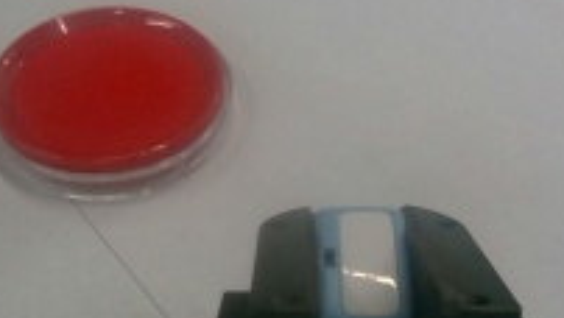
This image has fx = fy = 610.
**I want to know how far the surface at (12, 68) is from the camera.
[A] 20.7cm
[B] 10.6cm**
[A] 20.7cm

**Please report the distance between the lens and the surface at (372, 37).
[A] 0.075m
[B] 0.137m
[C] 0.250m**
[C] 0.250m

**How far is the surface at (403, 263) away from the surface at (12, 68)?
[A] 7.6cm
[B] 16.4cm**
[B] 16.4cm

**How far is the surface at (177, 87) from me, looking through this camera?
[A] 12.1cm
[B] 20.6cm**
[B] 20.6cm

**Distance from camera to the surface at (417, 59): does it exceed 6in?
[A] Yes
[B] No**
[A] Yes

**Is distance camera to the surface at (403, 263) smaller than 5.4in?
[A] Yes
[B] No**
[A] Yes

